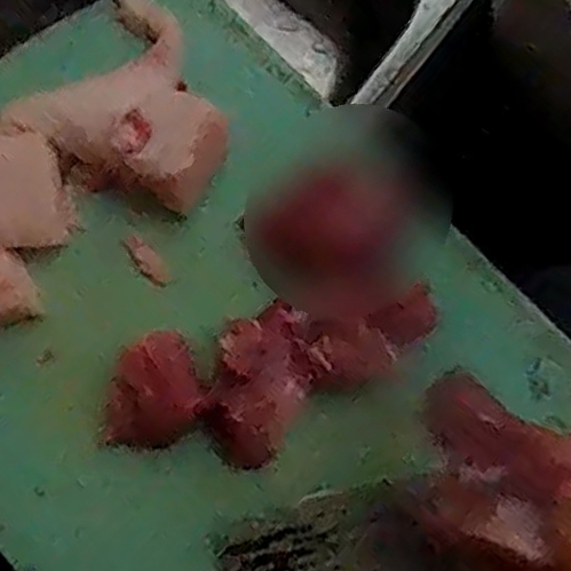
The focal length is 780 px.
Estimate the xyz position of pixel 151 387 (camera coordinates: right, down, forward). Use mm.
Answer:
(-71, 54, 409)

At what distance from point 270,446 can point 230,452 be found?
2.2 centimetres

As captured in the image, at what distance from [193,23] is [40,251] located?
15.9 centimetres

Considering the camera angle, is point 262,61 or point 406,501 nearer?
point 406,501

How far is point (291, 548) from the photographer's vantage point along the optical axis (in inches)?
16.34

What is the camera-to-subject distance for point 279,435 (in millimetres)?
422

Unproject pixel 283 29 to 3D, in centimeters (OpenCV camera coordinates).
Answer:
(-0.2, -22.3, 67.2)

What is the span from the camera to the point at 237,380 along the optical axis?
0.411 metres

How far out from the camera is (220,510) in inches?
16.32

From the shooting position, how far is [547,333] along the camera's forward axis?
0.451 meters

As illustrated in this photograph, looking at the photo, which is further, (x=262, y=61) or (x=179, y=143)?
(x=262, y=61)

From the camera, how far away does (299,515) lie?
0.419 meters

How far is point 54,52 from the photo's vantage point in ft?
1.401

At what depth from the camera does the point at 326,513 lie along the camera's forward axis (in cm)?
42.0

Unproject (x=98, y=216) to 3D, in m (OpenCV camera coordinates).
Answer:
(-0.104, -0.038, 0.427)

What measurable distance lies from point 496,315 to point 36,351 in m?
0.253

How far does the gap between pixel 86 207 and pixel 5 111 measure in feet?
0.234

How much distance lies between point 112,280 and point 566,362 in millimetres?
251

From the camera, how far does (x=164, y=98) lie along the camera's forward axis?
42.8cm

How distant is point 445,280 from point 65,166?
219 millimetres
